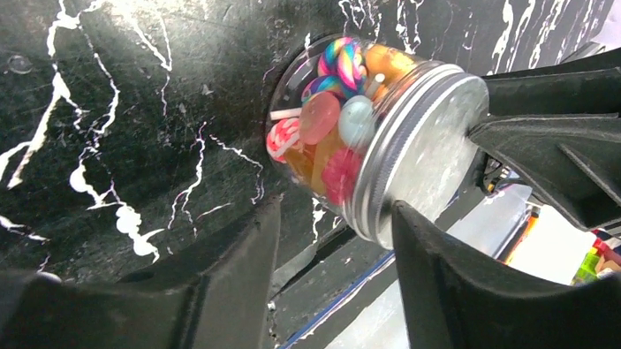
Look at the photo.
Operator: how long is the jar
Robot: around 10.0 cm
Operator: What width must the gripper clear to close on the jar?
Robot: around 7.0 cm
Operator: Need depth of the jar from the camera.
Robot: around 13.9 cm
